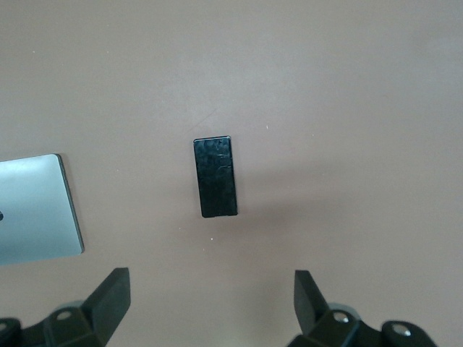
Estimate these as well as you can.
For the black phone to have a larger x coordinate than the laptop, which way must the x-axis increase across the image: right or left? right
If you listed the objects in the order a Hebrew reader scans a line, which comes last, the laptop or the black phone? the laptop
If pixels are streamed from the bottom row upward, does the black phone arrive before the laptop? no
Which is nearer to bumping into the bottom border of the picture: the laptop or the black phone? the laptop
